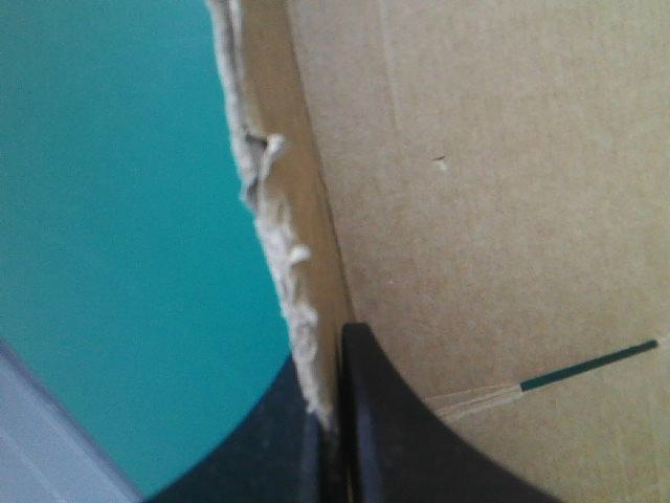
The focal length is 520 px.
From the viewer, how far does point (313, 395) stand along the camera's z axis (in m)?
0.086

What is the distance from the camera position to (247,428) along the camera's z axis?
7.8 cm

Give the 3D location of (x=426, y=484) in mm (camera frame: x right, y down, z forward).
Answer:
(11, 30, 61)

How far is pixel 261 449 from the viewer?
7.1 cm

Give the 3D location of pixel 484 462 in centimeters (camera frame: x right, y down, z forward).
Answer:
(1.9, 3.0, 6.5)

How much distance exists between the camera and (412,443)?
7.1 cm

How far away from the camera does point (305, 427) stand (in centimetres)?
7.7

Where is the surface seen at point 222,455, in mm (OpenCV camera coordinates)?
(-15, 31, 71)

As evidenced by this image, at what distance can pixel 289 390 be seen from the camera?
0.288ft

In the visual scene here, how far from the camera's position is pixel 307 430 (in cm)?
7.6

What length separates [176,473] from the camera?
0.449 metres

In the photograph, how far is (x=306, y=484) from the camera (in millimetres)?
63
